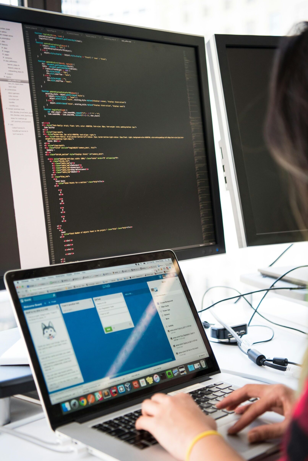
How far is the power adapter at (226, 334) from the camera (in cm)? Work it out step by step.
Opposite edges: (210, 334), (247, 333)
True size: about 8.2 cm
Size in pixels = sqrt((247 - 210)^2 + (334 - 333)^2) = 37 px
Focal length: about 360 px
Distance = focal length * true size / size in pixels = 360 * 8.2 / 37 = 79.8 cm
